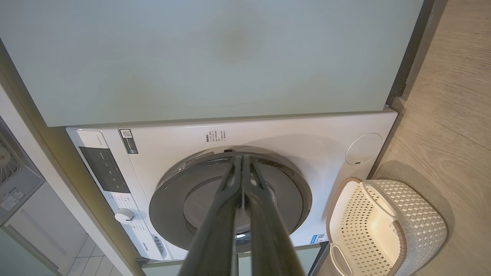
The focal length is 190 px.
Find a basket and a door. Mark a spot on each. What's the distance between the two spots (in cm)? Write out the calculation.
Basket: at (418, 218), depth ~ 38.4 cm
Door: at (291, 195), depth ~ 54.5 cm
Gap across the image ~ 23.3 cm
Depth gap = 54.5 - 38.4 = 16.1 cm
Distance = sqrt(gap across the image**2 + depth gap**2) = sqrt(23.3**2 + 16.1**2) = 28.3 cm
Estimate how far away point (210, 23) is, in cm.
33.0
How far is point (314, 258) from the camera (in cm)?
86.6
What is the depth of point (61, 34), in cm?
30.0
